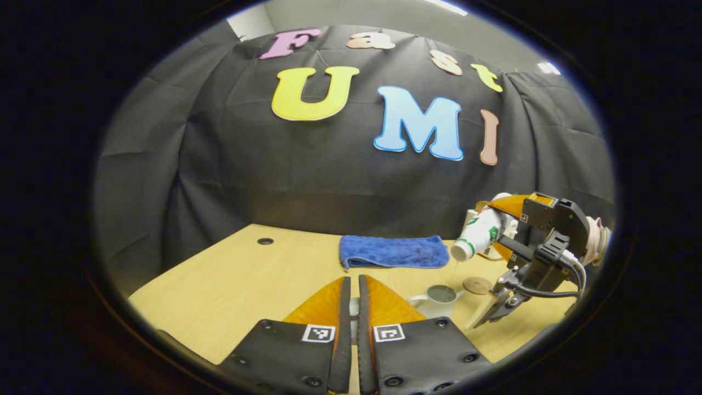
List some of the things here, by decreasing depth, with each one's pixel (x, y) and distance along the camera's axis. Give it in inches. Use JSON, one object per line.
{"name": "blue letter M", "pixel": [441, 117], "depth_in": 24.2}
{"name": "yellow letter U", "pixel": [287, 103], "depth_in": 21.9}
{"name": "blue towel", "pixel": [355, 251], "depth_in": 20.0}
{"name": "round wooden lid", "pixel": [477, 285], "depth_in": 13.5}
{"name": "white mug", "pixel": [438, 300], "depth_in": 9.5}

